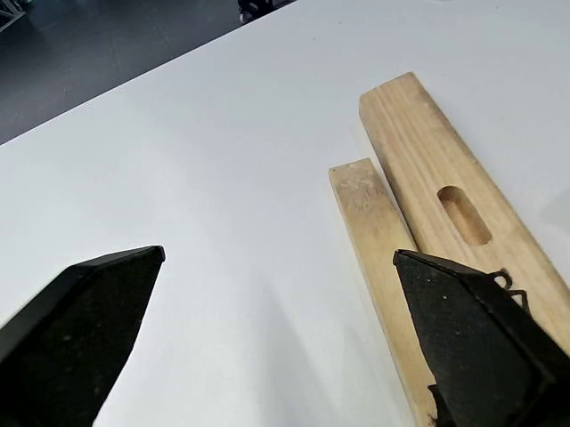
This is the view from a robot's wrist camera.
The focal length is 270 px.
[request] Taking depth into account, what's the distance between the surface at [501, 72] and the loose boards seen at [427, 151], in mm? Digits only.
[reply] 114
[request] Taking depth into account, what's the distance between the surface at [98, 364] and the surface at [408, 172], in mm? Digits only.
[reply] 144
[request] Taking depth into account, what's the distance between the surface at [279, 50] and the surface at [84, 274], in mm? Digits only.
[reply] 295
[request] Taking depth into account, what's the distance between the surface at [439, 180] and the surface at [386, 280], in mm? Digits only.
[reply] 57
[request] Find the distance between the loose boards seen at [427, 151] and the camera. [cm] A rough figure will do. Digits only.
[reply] 14
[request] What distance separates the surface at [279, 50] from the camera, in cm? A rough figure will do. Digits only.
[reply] 28
